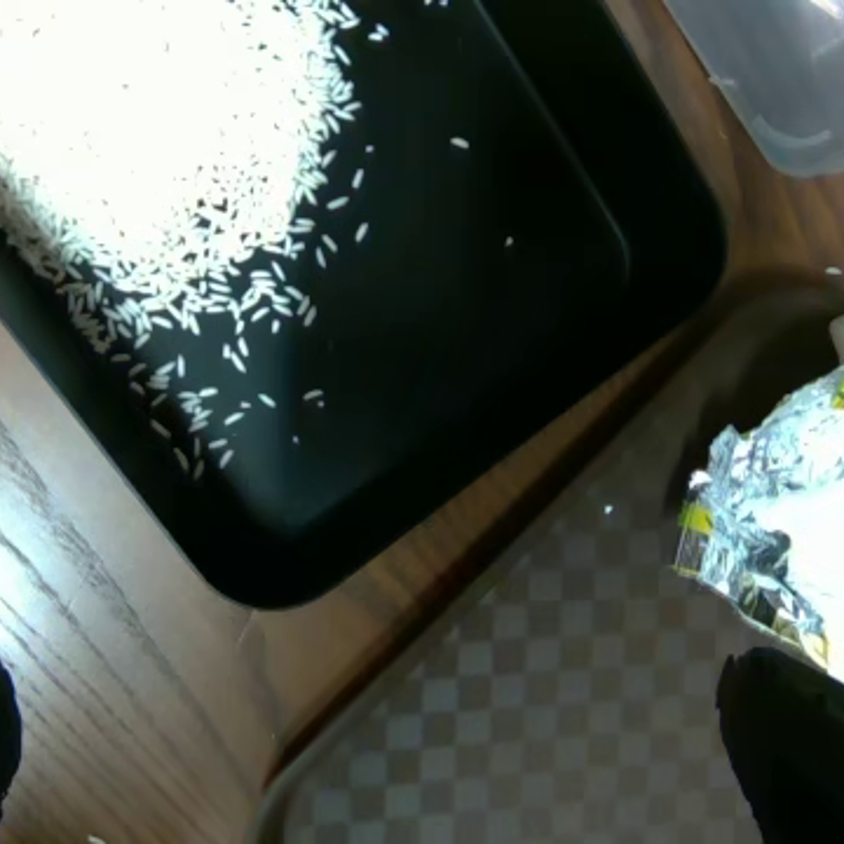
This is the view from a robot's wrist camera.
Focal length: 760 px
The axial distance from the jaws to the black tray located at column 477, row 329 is 172 mm.
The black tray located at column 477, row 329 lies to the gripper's right.
